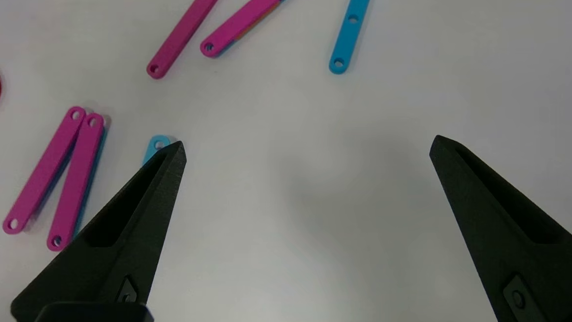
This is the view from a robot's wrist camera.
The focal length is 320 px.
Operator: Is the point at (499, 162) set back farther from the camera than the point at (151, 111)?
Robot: no
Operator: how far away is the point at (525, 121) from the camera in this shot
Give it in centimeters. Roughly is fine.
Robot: 28
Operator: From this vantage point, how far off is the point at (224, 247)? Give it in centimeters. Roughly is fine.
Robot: 27
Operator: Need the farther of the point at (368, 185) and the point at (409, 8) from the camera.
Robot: point at (409, 8)
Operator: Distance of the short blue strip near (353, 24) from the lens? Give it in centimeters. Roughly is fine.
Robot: 31
